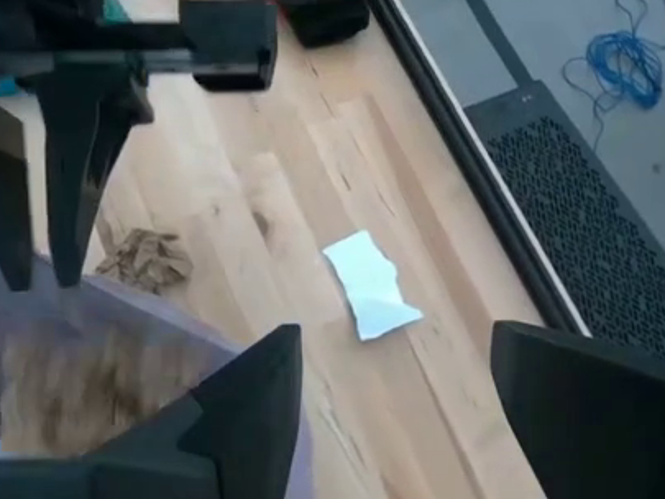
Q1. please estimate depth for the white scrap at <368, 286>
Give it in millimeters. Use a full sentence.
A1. The estimated depth of the white scrap at <368, 286> from the camera is 502 mm.

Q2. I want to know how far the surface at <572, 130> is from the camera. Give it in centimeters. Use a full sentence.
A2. Measured from the camera, the surface at <572, 130> is 91.4 cm away.

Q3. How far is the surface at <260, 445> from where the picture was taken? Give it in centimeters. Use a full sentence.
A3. Along the camera's viewing axis, the surface at <260, 445> is 7.9 cm out.

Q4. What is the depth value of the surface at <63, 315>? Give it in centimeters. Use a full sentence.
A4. The camera sees the surface at <63, 315> at a depth of 24.8 cm.

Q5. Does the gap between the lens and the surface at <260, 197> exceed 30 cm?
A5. Yes

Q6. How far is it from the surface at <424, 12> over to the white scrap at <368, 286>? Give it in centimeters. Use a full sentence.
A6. The real-world distance between the surface at <424, 12> and the white scrap at <368, 286> is approximately 157.1 cm.

